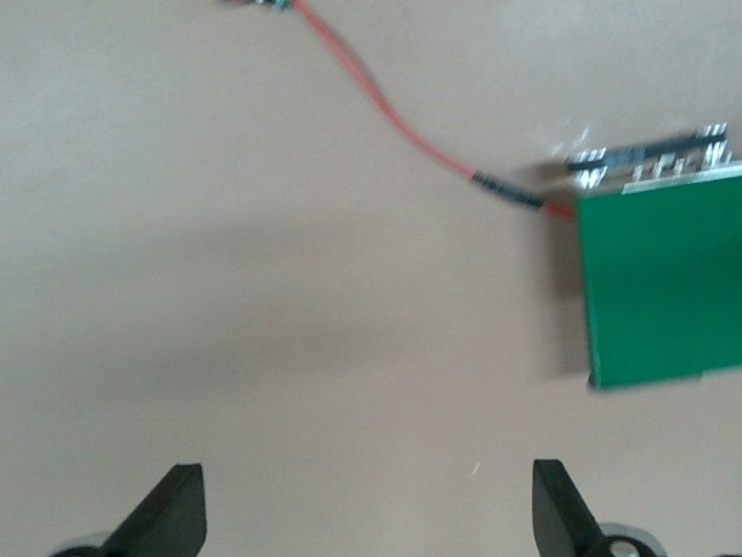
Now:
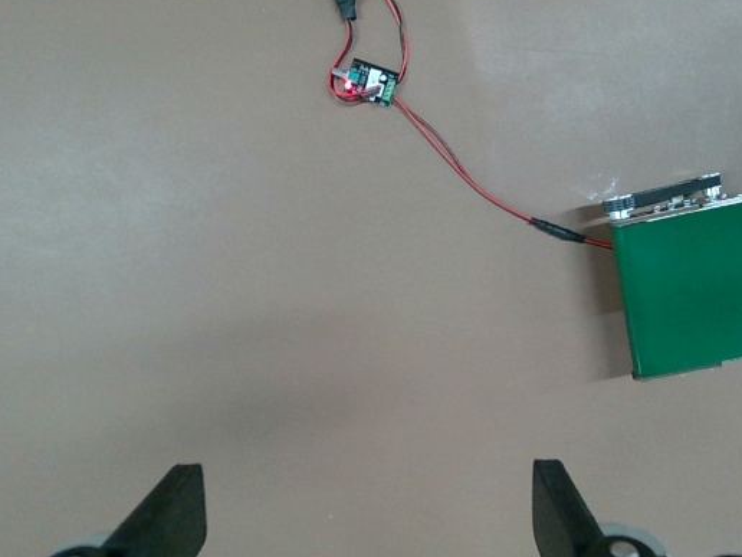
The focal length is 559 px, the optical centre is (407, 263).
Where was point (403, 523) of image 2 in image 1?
[305, 534]
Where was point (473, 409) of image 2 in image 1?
[392, 408]
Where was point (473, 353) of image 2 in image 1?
[394, 341]
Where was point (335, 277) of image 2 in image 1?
[217, 238]
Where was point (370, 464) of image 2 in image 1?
[264, 467]
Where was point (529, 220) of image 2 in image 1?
[473, 175]
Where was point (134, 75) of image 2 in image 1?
out of view
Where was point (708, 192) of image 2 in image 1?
[708, 149]
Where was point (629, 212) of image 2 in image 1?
[601, 173]
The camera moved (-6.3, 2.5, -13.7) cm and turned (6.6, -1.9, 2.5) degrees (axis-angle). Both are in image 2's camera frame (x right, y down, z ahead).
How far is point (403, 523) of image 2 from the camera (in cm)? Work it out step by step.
In image 1: (305, 534)
Lens distortion: small
Without the rotation = (305, 534) rotated by (-6.6, 1.9, -2.5) degrees = (332, 621)
Parallax in y = 621 - 523 = 98 px
Pixels from centre = 621 - 263 = 358 px
Depth = (focal length * move down - pixels from centre * move ahead) / parallax = (559 * 2.5 - 358 * (-13.7)) / 98 = (1397.5 - (-4904.6)) / 98 = 6302.1 / 98 = 64.3 cm
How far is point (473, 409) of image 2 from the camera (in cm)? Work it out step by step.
In image 1: (392, 408)
Lens distortion: small
Without the rotation = (392, 408) rotated by (-6.6, 1.9, -2.5) degrees = (418, 479)
Parallax in y = 479 - 409 = 70 px
Pixels from centre = 479 - 263 = 216 px
Depth = (focal length * move down - pixels from centre * move ahead) / parallax = (559 * 2.5 - 216 * (-13.7)) / 70 = (1397.5 - (-2959.2)) / 70 = 4356.7 / 70 = 62.2 cm
